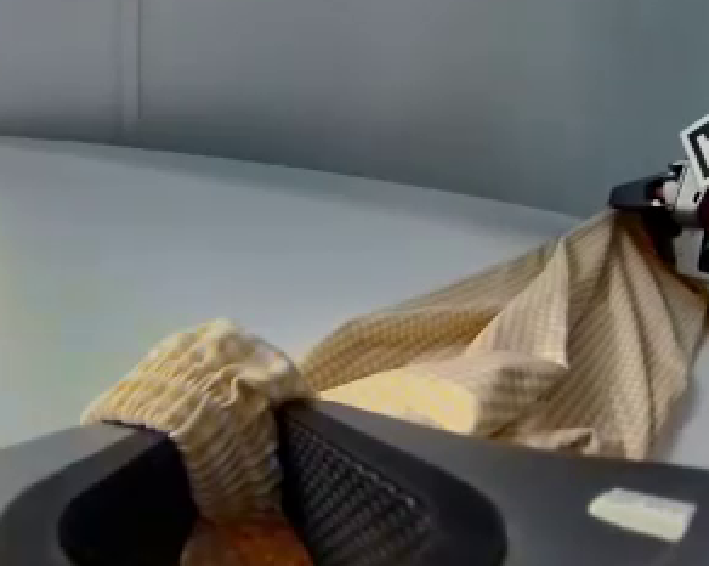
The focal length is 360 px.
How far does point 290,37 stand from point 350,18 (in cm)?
7.9

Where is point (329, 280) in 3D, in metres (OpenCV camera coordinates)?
(-0.020, -0.002, 0.294)

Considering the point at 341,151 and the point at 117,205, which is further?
the point at 341,151

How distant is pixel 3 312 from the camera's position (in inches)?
6.55

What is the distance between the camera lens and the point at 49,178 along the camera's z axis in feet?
0.940

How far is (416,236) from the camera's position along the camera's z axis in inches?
15.19

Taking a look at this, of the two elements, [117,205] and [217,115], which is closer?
[117,205]

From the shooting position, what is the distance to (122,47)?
0.327m

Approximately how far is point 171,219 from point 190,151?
19.5 centimetres

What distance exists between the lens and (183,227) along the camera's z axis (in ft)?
0.966

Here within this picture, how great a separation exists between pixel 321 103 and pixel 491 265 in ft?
0.931

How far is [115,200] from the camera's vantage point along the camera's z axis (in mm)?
293

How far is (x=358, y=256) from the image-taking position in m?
0.331

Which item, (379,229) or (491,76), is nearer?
(379,229)

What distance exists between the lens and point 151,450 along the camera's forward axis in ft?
0.240

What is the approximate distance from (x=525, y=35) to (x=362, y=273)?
44.0 cm

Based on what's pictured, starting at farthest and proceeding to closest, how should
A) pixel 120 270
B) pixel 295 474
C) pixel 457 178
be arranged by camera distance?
pixel 457 178 > pixel 120 270 > pixel 295 474

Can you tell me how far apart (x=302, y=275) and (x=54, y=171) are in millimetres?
307

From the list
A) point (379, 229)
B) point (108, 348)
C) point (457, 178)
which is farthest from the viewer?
point (457, 178)

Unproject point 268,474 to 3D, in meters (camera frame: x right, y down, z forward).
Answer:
(-0.022, 0.056, 0.100)

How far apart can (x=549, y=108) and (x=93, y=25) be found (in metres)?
0.658

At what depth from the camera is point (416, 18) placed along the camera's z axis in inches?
16.16

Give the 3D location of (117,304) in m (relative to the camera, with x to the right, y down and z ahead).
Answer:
(-0.154, 0.019, 0.209)
